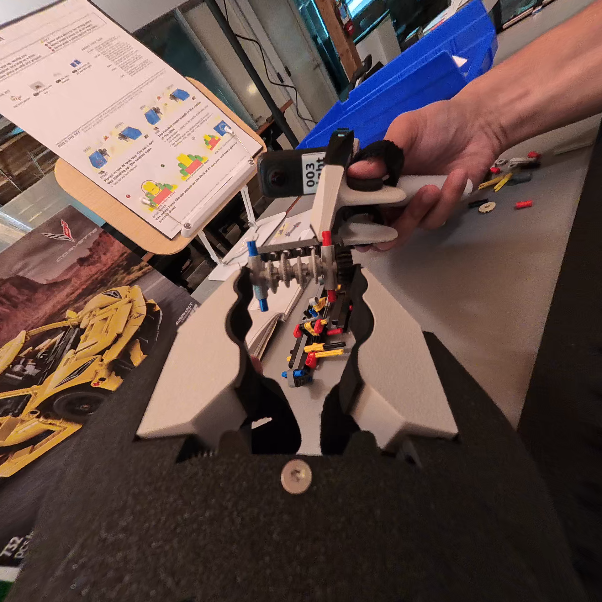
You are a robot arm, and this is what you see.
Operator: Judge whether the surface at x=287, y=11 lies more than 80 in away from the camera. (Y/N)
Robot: Y
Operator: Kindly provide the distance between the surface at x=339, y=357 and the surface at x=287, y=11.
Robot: 250.8 in
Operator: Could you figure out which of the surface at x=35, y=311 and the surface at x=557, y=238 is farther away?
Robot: The surface at x=35, y=311
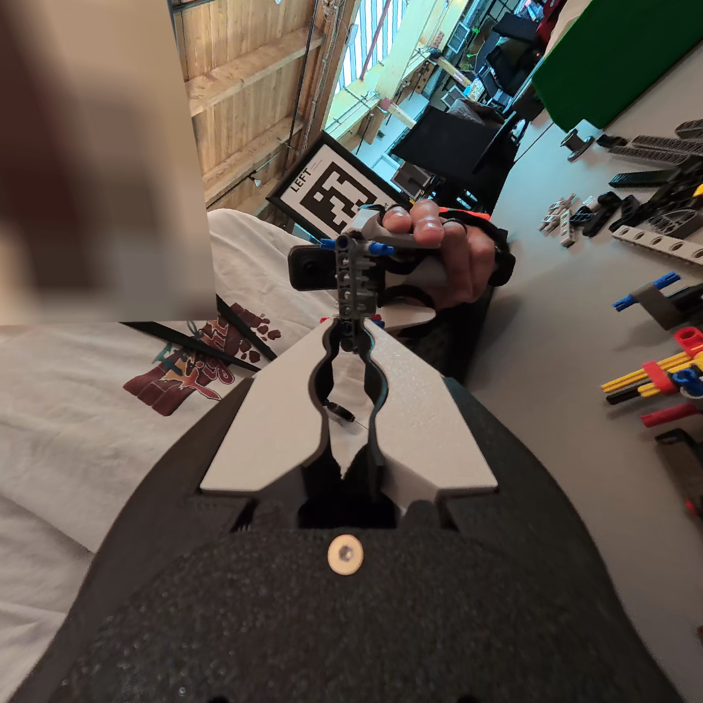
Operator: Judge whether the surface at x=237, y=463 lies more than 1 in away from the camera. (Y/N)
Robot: Y
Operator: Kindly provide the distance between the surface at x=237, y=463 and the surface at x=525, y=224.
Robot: 16.9 in
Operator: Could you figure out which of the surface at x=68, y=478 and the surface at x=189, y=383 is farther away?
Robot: The surface at x=189, y=383
